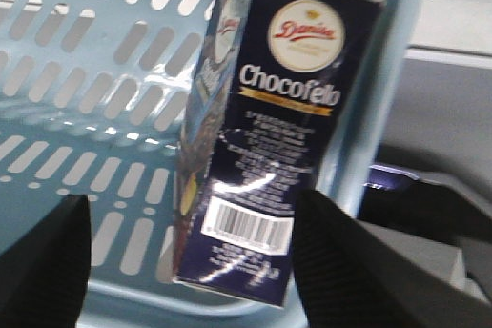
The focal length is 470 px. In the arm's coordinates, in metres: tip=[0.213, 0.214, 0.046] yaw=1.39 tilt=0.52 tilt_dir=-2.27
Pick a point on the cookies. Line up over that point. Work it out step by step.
Cookies: at (275, 135)
Going straight down, the gripper lands at: (262, 172)
Gap right in the picture ~ 0.005 m
Gap up in the picture ~ 0.014 m
Picture right, in the arm's axes = (cos(yaw), sin(yaw)) = (cos(1.39), sin(1.39)) = (0.180, 0.984)
Picture up, in the arm's axes = (-sin(yaw), cos(yaw)) = (-0.984, 0.180)
Move = gap right * picture right + gap up * picture up = 0.005 * (0.180, 0.984) + 0.014 * (-0.984, 0.180) = (-0.013, 0.007) m
Target = tip + move = (0.213, 0.214) + (-0.013, 0.007) = (0.200, 0.221) m
Distance to move = sqrt((-0.013)**2 + 0.007**2) = 0.015 m
Already lined up (within 0.02 m)? 0.015 < 0.02, so yes
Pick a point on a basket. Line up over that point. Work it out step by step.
Basket: at (396, 10)
Going straight down, the gripper lands at: (262, 172)
Gap right in the picture ~ 0.042 m
Gap up in the picture ~ 0.060 m
Picture right, in the arm's axes = (cos(yaw), sin(yaw)) = (cos(1.39), sin(1.39)) = (0.180, 0.984)
Picture up, in the arm's axes = (-sin(yaw), cos(yaw)) = (-0.984, 0.180)
Move = gap right * picture right + gap up * picture up = 0.042 * (0.180, 0.984) + 0.060 * (-0.984, 0.180) = (-0.051, 0.052) m
Target = tip + move = (0.213, 0.214) + (-0.051, 0.052) = (0.162, 0.266) m
Distance to move = sqrt((-0.051)**2 + 0.052**2) = 0.073 m
Already lined up (within 0.02 m)? 0.073 >= 0.02, so no
